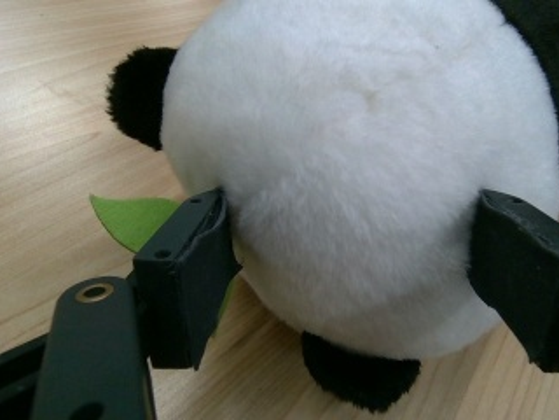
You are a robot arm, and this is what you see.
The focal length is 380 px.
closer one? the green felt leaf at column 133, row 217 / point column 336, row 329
point column 336, row 329
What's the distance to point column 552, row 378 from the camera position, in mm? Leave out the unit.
152
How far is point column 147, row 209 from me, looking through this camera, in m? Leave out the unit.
0.169
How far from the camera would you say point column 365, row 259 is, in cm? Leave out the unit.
10.1
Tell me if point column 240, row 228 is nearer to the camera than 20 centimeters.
yes
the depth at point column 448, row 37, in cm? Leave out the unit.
10.0
